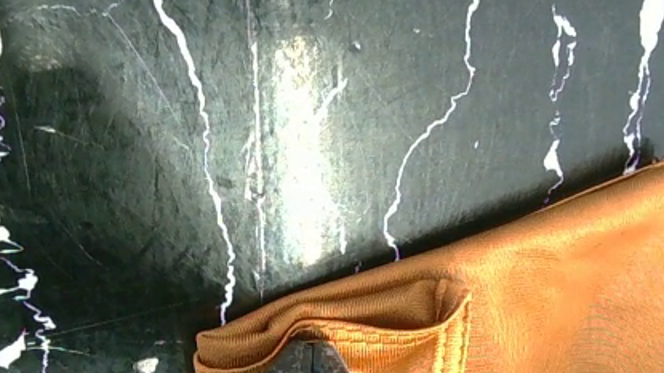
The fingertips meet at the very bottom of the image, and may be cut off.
how far is the cloth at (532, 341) off the gripper centerline, left or right, in metres?
Right by 0.068 meters
Would the gripper still be short of the cloth after advancing 0.05 meters in the direction it points? (yes/no)
No
